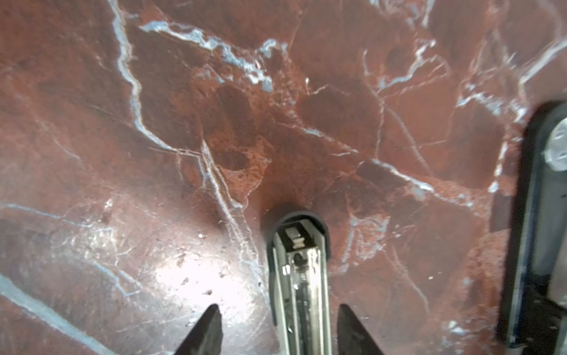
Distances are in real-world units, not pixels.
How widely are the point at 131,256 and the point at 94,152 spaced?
0.047 meters

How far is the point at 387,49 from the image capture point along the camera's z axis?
118 millimetres

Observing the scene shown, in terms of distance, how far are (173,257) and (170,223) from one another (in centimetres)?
1.7

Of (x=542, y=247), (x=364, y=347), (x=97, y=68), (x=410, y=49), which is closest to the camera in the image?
(x=364, y=347)

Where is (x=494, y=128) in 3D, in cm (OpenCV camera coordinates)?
(11.7, -2.5, 14.1)

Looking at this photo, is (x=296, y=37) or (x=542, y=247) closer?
(x=296, y=37)

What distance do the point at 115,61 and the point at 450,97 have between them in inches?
6.15

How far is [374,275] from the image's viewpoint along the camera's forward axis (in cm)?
14.7

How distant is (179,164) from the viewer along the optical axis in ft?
0.364

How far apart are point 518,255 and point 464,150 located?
3.10 inches

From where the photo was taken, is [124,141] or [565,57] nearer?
[124,141]

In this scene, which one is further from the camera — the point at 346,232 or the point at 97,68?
the point at 346,232

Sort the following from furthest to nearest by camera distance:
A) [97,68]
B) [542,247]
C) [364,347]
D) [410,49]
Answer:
1. [542,247]
2. [410,49]
3. [97,68]
4. [364,347]

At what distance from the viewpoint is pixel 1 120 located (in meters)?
0.094

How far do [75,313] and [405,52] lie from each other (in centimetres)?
19.6

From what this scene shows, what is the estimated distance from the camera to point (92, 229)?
0.360ft

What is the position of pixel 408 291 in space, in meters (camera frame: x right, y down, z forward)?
(0.077, 0.066, 0.155)

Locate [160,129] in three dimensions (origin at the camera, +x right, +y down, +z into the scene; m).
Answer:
(-0.053, -0.019, 0.106)

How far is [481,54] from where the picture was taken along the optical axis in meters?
0.129

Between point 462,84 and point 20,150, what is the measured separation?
20.3 cm

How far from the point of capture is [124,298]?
12.0 centimetres

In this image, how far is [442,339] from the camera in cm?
17.1

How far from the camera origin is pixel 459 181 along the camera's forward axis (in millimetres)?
144
